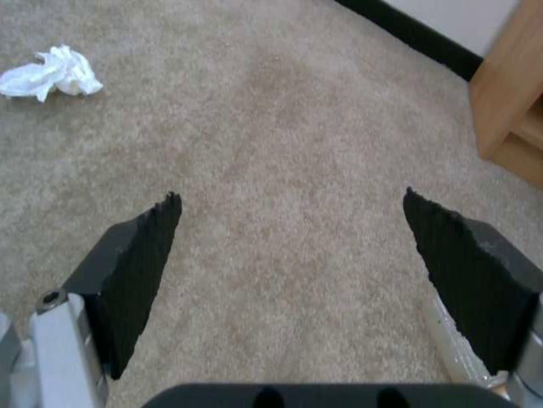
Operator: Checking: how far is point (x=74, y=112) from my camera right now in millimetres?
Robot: approximately 363 mm
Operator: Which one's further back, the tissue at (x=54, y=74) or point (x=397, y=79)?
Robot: point (x=397, y=79)
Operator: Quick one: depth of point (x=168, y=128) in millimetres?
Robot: approximately 392 mm
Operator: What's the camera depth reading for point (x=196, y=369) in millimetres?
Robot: approximately 246 mm
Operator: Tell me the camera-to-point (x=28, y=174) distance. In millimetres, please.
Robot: approximately 301 mm
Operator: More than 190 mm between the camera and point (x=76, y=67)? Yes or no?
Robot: yes
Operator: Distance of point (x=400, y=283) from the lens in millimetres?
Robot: approximately 354 mm
